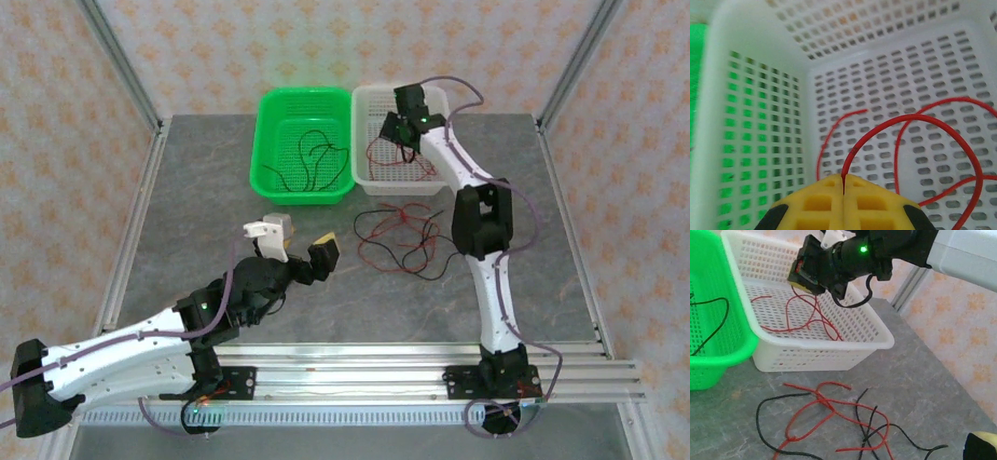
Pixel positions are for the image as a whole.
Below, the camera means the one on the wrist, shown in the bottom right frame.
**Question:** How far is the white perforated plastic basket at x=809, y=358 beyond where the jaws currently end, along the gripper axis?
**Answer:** 33 centimetres.

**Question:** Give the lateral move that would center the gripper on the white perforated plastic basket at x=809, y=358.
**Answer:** Left: 2 centimetres.

